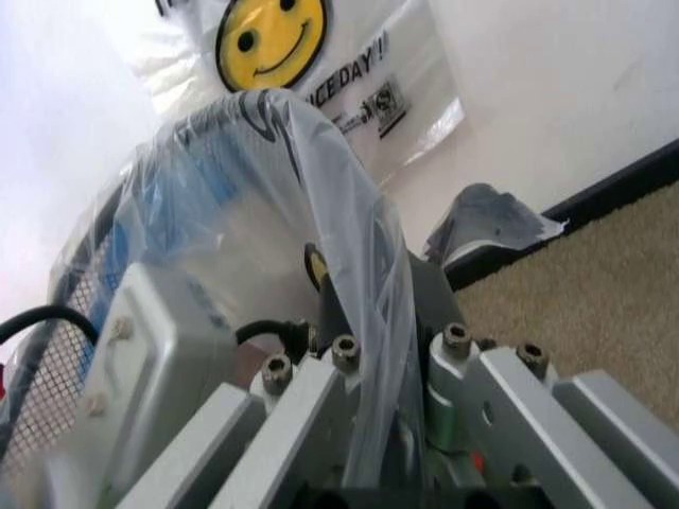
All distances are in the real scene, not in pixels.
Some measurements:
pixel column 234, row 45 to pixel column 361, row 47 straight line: 13.5 cm.
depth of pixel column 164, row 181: 17.5 cm.
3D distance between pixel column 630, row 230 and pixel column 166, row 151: 57.9 cm.
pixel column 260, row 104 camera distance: 13.5 cm.
